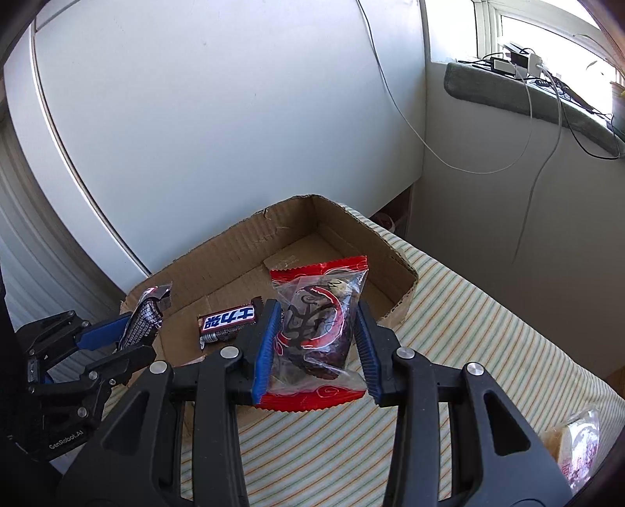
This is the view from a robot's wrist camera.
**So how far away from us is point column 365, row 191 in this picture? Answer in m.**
Approximately 0.46 m.

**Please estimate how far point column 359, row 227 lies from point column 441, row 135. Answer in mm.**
Around 420 mm.

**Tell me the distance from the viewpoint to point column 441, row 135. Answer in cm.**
Point column 441, row 135 sits about 46 cm away.

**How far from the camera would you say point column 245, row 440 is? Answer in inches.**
About 6 in.

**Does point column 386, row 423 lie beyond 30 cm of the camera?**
no

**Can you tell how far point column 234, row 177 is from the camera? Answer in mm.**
The depth is 268 mm.

